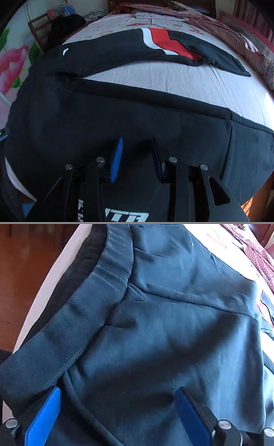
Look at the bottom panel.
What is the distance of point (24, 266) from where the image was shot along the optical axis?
2.288 feet

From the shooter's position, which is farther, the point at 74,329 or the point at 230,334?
the point at 230,334

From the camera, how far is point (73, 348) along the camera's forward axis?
0.361ft

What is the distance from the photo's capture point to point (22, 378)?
0.087 meters

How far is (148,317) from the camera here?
14.2 centimetres

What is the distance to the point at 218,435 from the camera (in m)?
0.064

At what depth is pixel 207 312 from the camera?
18.4 centimetres

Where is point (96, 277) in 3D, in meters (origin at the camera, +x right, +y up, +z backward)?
(-0.033, 0.050, -0.139)

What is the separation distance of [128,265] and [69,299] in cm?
7.4

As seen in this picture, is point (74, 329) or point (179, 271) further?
point (179, 271)

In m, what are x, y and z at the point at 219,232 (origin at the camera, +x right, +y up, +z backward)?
(0.492, 0.587, -0.789)

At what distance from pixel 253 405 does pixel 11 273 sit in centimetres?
97.0

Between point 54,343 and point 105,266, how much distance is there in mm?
85

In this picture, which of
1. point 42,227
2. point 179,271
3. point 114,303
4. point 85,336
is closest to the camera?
point 85,336

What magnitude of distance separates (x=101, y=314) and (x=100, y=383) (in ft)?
0.169

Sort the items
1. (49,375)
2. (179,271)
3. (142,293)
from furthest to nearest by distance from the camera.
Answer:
(179,271) > (142,293) > (49,375)

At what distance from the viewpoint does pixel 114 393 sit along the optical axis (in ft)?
0.372

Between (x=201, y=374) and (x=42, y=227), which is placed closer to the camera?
(x=201, y=374)

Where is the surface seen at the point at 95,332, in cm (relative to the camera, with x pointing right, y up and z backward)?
(-3.0, 0.2, -12.3)

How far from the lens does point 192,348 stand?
0.491 ft

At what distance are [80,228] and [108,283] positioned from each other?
159mm

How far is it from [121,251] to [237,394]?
199 millimetres

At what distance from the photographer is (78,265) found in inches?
5.96
